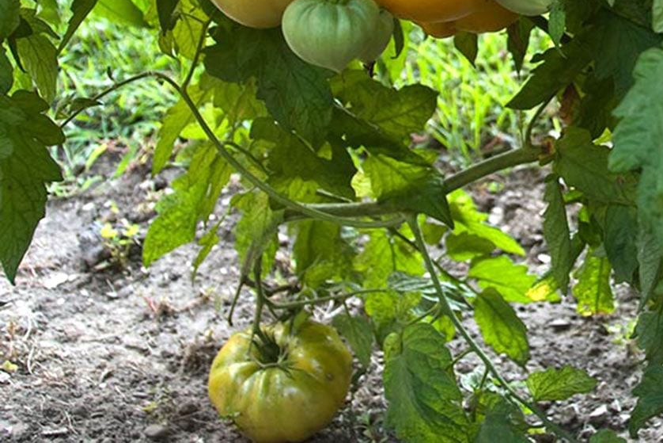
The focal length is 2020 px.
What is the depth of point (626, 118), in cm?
81.1
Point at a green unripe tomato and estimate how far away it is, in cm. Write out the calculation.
Pixel: (336, 30)
Edges: (282, 28), (392, 32)
Apparent span = √((392 − 282)² + (32 − 28)²) = 110 px
Physical span ≈ 5.4 cm
Depth = focal length × physical span / apparent span = 2020 × 5.4 / 110 = 99.2 cm
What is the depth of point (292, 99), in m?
1.219
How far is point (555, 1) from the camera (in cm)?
103.4
